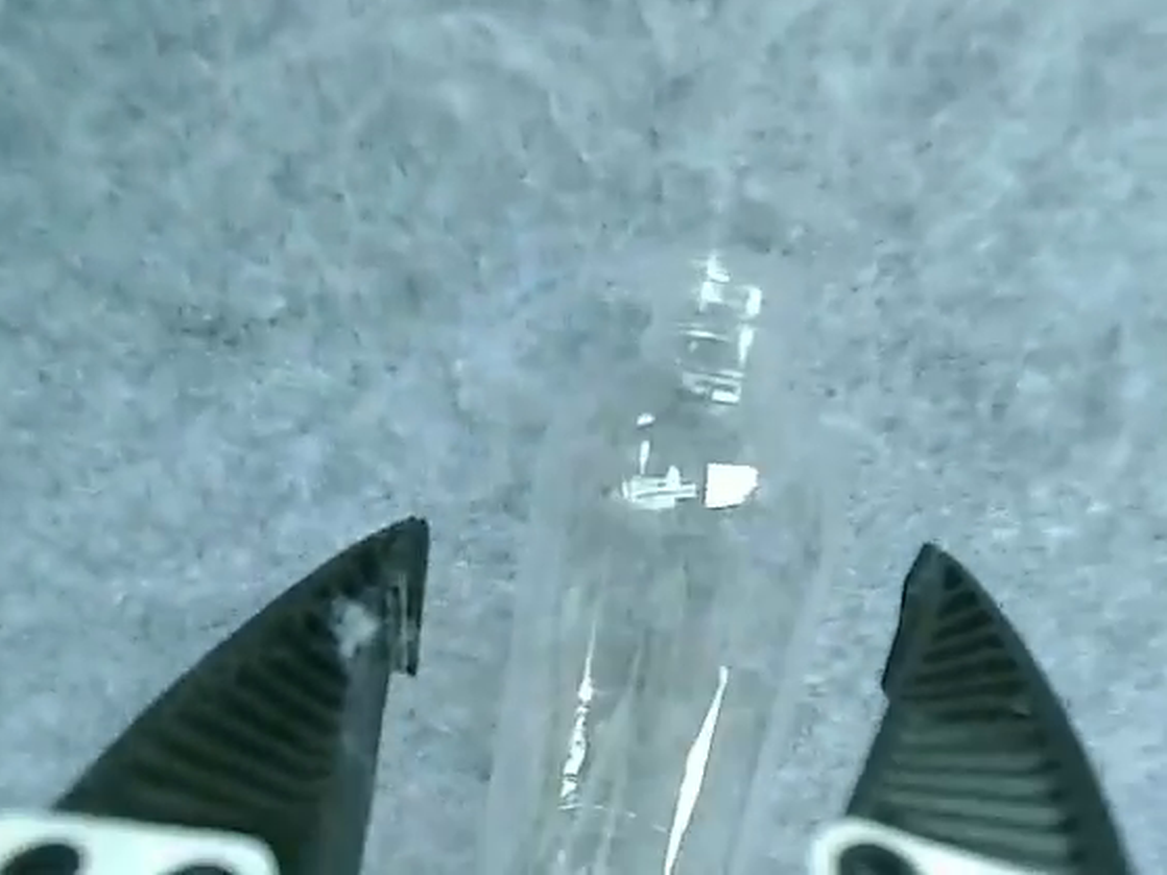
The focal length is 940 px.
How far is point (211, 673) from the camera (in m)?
0.09
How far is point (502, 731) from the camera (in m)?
0.17
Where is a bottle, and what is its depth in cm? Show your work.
Position in the image: (673, 573)
Opposite edges: (525, 553), (819, 593)
Size in the image = √((819 − 525)² + (593 − 553)²) = 297 px
True size ≈ 5.0 cm
Distance = focal length × true size ÷ size in the image = 940 × 5.0 ÷ 297 = 15.8 cm
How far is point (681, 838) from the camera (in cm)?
17.4
